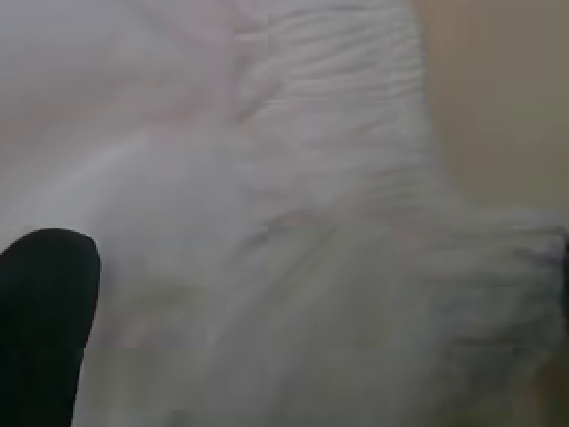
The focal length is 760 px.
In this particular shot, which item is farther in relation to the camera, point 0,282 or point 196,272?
point 196,272

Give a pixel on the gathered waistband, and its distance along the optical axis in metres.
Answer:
(324, 117), 0.108 metres

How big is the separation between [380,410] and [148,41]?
64mm

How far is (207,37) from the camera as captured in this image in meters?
0.113

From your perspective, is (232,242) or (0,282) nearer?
(0,282)

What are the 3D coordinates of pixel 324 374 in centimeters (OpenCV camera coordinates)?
(0.5, 2.0, 9.3)

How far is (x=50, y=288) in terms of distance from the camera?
8.4cm

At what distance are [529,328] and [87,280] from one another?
53 mm

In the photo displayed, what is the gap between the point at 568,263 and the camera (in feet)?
0.284

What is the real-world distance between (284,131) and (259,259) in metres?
0.019

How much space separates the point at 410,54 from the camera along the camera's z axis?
10.9 cm

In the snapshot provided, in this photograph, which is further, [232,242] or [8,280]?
[232,242]

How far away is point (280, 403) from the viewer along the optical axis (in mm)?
93

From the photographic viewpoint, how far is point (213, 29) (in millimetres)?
113

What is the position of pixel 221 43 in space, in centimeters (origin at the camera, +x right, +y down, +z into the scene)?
(-0.9, -2.6, 11.3)

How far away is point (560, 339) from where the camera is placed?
88 millimetres

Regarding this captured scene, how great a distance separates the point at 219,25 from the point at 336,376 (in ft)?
0.179

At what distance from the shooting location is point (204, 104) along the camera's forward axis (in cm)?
11.2
